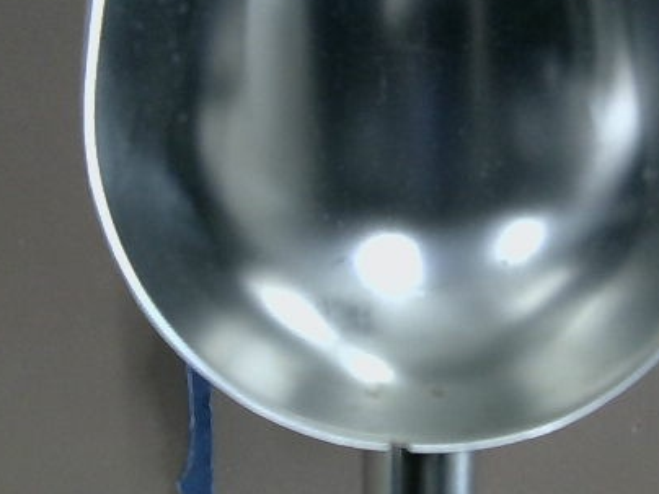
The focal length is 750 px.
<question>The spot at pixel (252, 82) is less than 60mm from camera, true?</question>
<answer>No</answer>
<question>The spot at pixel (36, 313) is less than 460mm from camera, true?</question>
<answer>Yes</answer>
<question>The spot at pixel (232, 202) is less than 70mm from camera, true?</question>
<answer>No</answer>
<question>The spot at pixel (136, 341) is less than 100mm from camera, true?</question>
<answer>No</answer>
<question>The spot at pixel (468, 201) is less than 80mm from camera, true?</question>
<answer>No</answer>
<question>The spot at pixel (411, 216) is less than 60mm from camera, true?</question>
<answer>No</answer>
